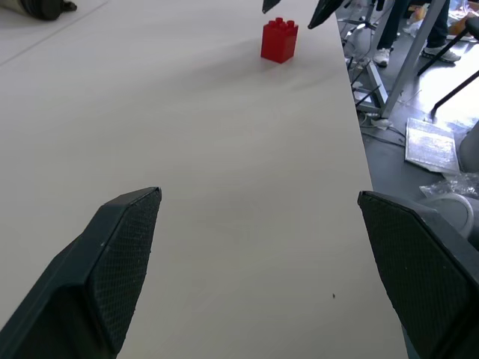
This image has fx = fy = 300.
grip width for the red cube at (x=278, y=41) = 4.0 cm
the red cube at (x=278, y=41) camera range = 34.7 cm
